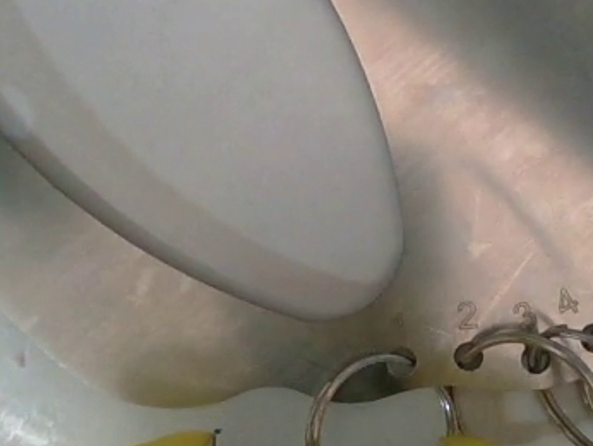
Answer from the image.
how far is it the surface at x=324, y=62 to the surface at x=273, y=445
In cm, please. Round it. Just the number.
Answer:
6
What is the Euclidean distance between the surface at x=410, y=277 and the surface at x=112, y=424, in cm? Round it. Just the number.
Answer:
5
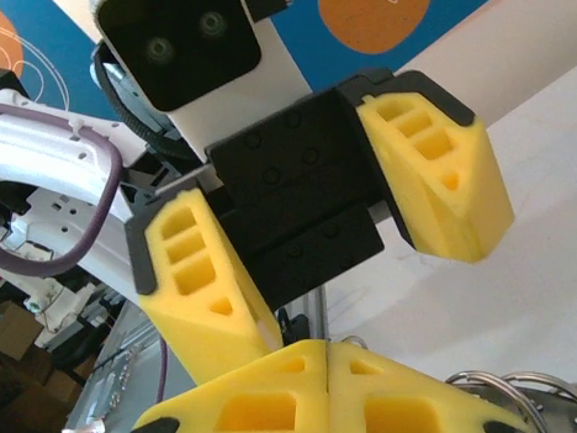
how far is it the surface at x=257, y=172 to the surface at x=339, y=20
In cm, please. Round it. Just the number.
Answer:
56
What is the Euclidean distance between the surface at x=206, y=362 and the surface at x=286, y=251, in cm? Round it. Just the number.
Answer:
7
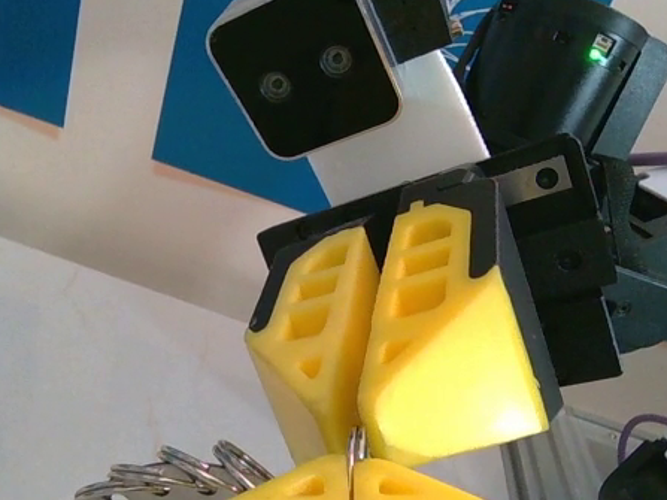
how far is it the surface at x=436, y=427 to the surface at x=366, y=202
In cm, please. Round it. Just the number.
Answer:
8
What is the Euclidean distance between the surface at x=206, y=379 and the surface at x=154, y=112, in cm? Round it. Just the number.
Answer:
32
